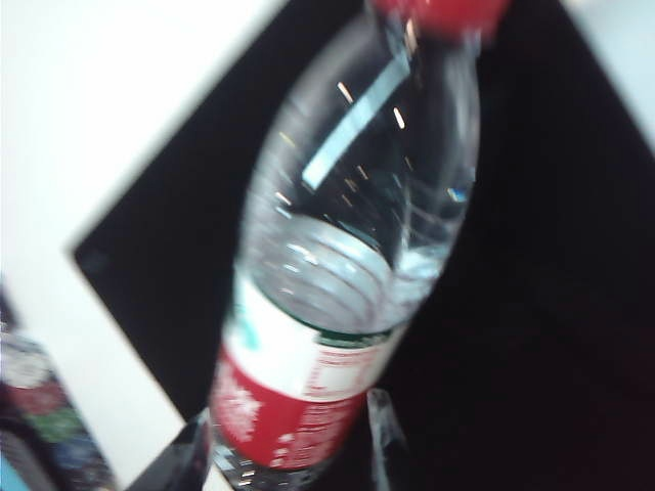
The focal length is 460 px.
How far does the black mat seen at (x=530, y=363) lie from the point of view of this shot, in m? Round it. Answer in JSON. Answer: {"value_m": 0.17}
